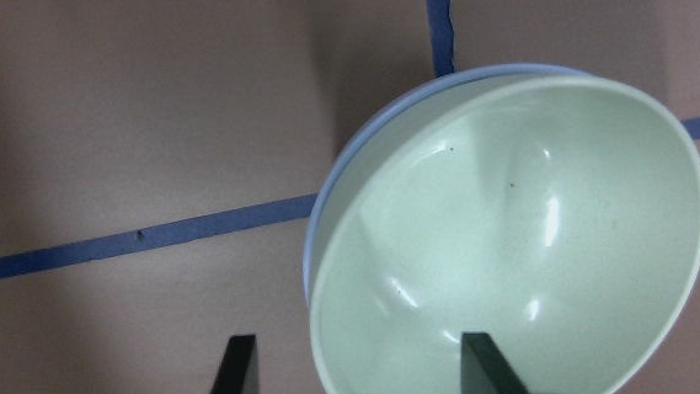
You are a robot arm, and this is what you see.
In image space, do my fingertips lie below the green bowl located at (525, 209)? Yes
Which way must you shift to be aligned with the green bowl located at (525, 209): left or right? Right
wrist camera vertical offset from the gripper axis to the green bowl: 2.7 cm up
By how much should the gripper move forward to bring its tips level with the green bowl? 8.2 cm
